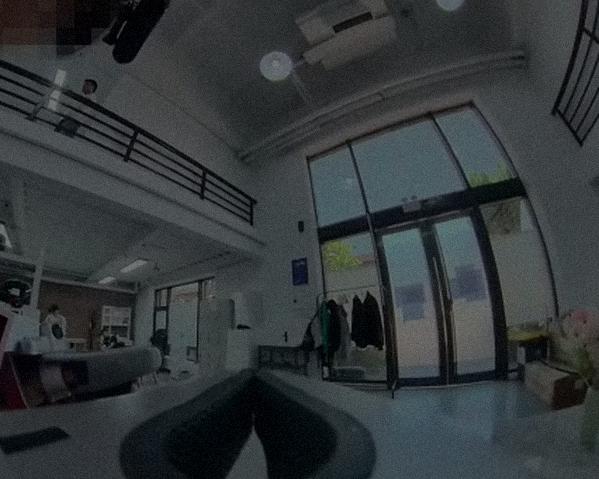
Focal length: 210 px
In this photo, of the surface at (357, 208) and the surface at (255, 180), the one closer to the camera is the surface at (357, 208).
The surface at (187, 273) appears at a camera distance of 4.59 m.
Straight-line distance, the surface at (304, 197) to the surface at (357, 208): 0.95 m.
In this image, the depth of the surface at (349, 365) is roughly 2.95 m.
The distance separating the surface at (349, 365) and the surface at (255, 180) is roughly 4.01 m.
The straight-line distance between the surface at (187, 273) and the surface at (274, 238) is 2.49 m.
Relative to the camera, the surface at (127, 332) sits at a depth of 4.58 m.
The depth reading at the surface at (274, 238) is 3.85 m.
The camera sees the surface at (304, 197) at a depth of 3.84 m.
